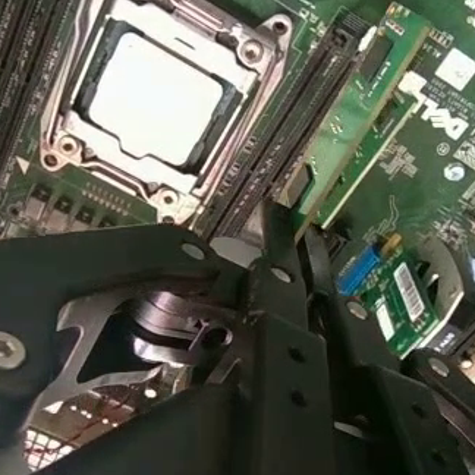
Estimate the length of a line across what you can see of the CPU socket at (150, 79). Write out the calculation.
Physical size ≈ 7.6 cm
Opposite edges: (74, 35), (248, 135)
Apparent size = sqrt((248 - 74)^2 + (135 - 35)^2) = 201 px
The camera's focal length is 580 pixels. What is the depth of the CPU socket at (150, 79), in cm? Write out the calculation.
Distance = focal length * physical size / apparent size = 580 * 7.6 / 201 = 21.9 cm
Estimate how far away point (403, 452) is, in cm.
8.5
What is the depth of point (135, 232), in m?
0.116
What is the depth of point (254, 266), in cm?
13.0
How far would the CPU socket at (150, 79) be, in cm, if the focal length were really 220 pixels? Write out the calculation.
Distance = focal length * physical size / apparent size = 220 * 7.6 / 201 = 8.3 cm
